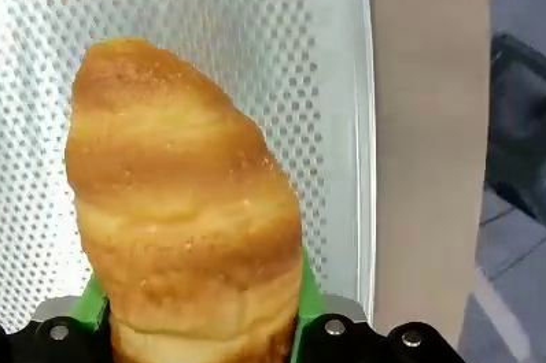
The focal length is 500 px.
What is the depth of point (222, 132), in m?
0.104
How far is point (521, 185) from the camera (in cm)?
85.1
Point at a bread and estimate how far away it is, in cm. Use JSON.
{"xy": [190, 218], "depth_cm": 10.0}
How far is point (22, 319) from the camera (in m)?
0.329
